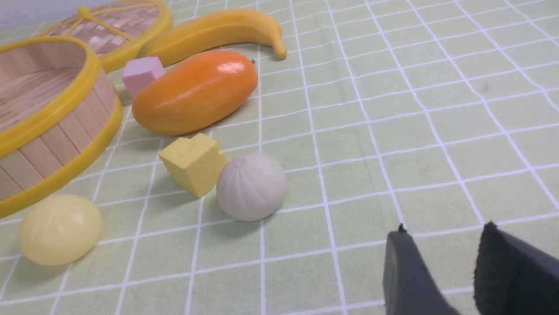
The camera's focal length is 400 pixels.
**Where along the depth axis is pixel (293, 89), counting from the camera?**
approximately 409 mm

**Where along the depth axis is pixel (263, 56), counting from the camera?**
approximately 472 mm

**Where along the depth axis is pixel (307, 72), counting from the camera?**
approximately 427 mm

